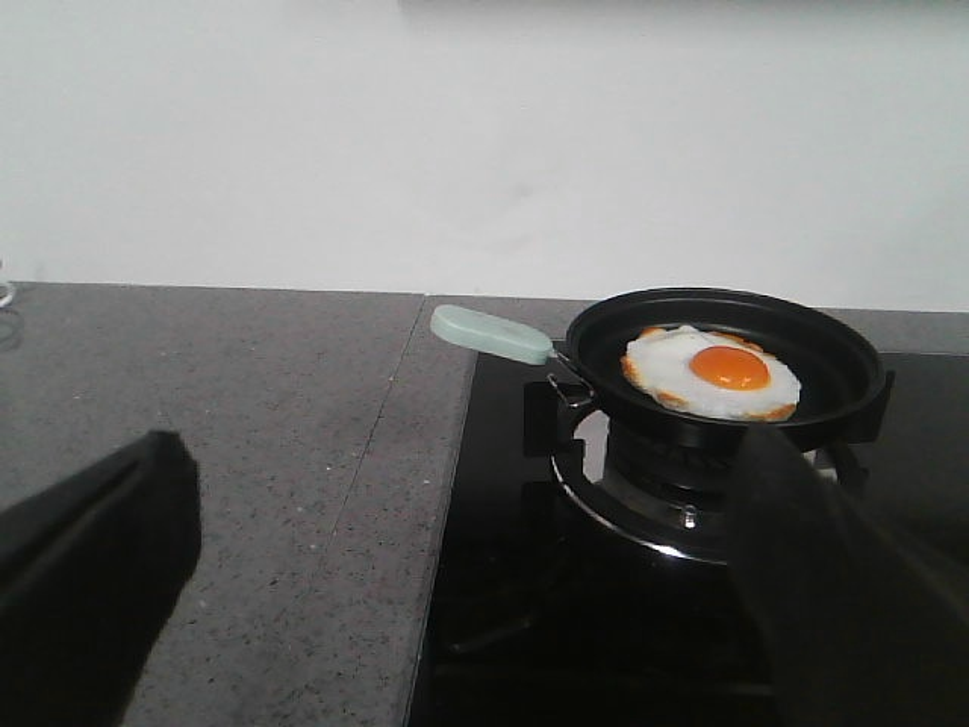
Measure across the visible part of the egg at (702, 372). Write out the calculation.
Real span ≈ 9.5 cm
Edges: (623, 356), (798, 392)
Span in the image = √((798 - 623)² + (392 - 356)²) = 179 px
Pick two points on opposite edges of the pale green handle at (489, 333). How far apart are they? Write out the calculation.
Real span ≈ 6.4 cm
Edges: (432, 319), (552, 350)
Span in the image = √((552 - 432)² + (350 - 319)²) = 124 px
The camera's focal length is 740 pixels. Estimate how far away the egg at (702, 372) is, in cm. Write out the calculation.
Depth = focal length · real span / span in the image = 740 · 9.5 / 179 = 39.3 cm
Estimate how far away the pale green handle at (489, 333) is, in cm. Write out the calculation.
Depth = focal length · real span / span in the image = 740 · 6.4 / 124 = 38.2 cm
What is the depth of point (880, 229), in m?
0.659
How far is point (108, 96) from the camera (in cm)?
65.4
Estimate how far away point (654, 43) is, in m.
0.603
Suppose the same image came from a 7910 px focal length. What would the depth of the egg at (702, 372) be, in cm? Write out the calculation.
Depth = focal length · real span / span in the image = 7910 · 9.5 / 179 = 419.8 cm
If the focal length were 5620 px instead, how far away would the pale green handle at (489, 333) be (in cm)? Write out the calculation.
Depth = focal length · real span / span in the image = 5620 · 6.4 / 124 = 290.1 cm
